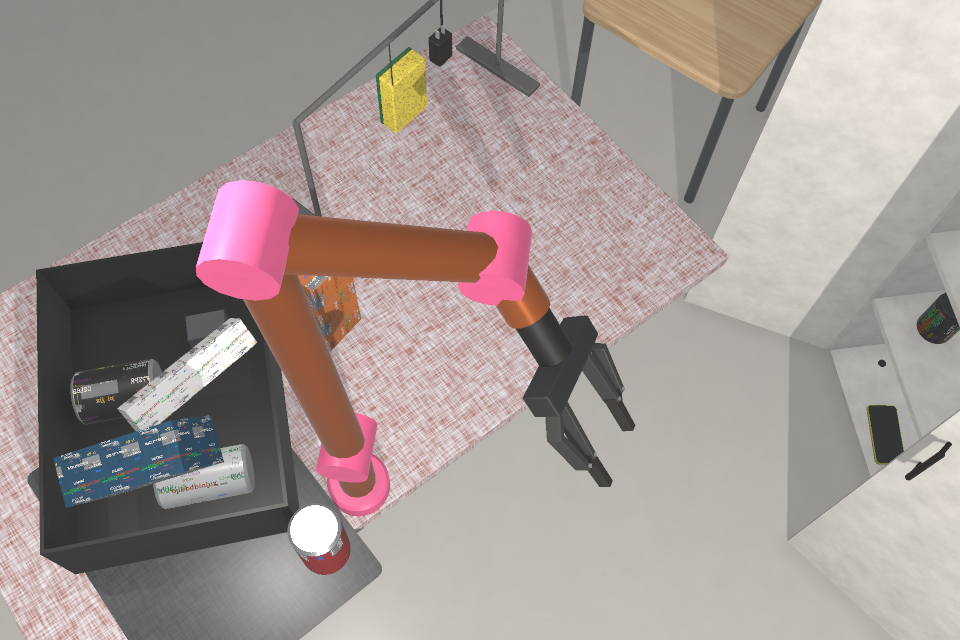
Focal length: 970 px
### Report the depth value at the sponge at (403, 90).
A. 1.44m
B. 2.89m
C. 5.82m
A. 1.44m

### Report the depth value at the box at (138, 459).
A. 1.17m
B. 1.72m
A. 1.17m

### Report the depth value at the can at (210, 480).
A. 0.68m
B. 1.28m
B. 1.28m

### Report the depth value at the spot at (620, 3).
A. 4.55m
B. 2.26m
B. 2.26m

### Report the depth value at the spot at (483, 423).
A. 1.39m
B. 0.63m
A. 1.39m

### Report the depth value at the spot at (946, 158).
A. 1.70m
B. 0.61m
C. 1.02m
A. 1.70m

